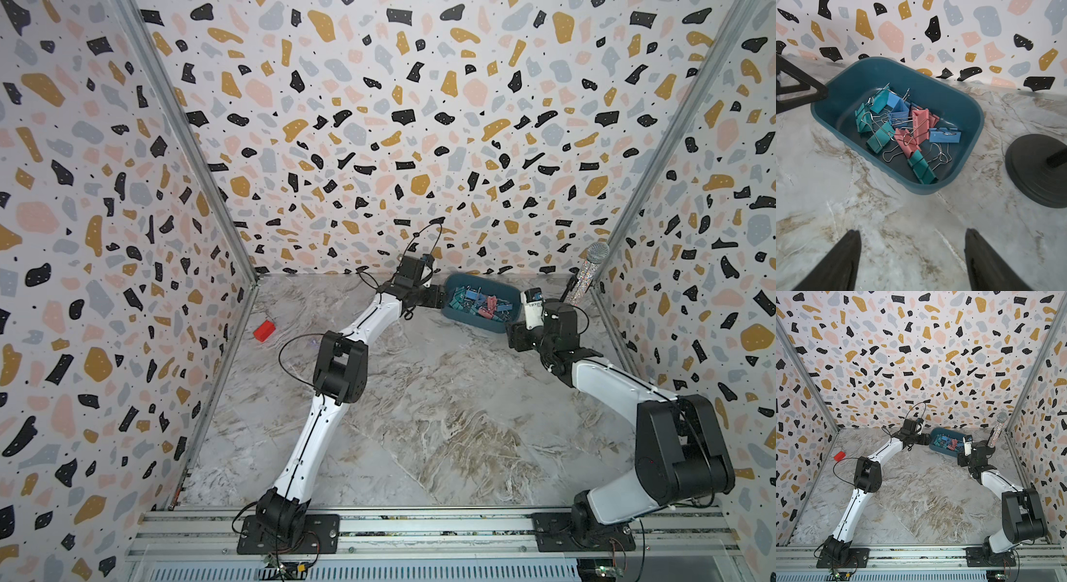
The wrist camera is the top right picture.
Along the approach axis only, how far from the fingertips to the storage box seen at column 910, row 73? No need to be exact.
About 24 cm.
